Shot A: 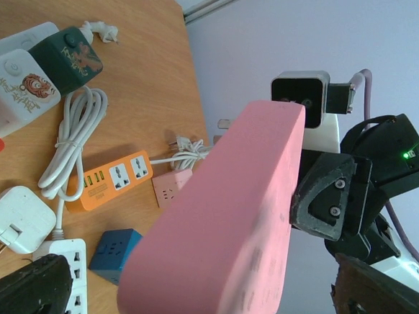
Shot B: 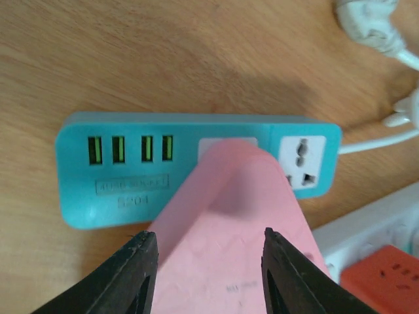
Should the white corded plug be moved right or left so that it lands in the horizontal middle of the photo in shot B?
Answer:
left
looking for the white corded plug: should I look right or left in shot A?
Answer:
left
